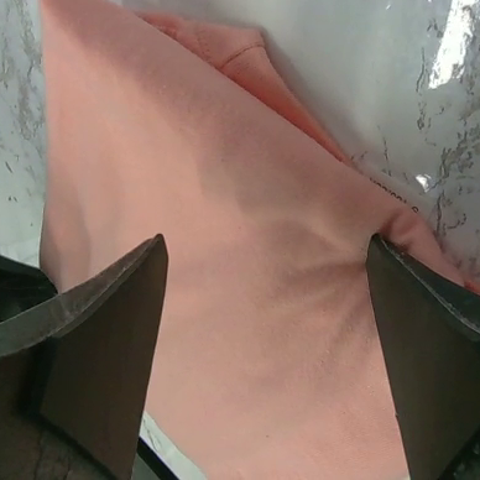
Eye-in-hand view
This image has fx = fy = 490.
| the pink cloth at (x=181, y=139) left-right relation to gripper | left |
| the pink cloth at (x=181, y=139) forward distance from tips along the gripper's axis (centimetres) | 4 |
